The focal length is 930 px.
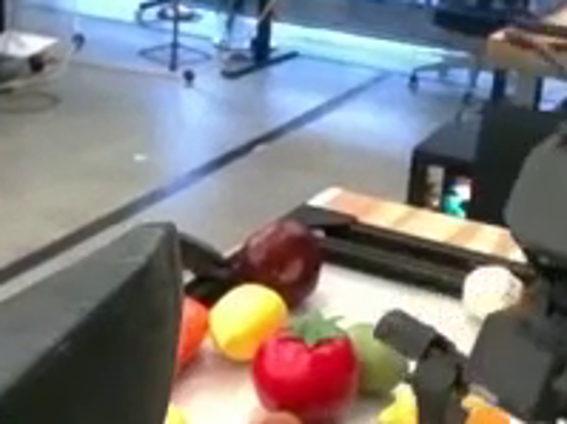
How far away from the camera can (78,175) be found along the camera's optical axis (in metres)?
3.158

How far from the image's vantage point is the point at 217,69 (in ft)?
14.852

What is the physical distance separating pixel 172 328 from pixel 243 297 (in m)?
0.573

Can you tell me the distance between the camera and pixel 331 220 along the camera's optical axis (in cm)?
90.1

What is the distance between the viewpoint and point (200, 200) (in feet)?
9.896

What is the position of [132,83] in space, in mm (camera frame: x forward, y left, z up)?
(4234, 681, 591)

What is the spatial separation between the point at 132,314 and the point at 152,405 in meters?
0.013

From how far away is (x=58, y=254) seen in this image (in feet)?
8.593

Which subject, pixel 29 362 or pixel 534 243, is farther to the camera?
pixel 534 243

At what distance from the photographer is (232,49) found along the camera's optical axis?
16.013 ft

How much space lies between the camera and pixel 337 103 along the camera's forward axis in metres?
4.114

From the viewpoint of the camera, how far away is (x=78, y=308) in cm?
8.4

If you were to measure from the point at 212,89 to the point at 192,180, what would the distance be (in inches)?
44.11

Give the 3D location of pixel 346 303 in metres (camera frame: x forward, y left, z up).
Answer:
(0.776, -0.053, -0.074)

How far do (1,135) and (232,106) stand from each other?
97.2 centimetres

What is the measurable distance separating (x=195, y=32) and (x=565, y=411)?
470.8cm

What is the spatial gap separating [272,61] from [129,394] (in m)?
4.743

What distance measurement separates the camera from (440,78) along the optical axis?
460.3 centimetres

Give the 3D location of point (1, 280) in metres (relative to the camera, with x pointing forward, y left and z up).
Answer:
(2.467, 0.718, -0.168)
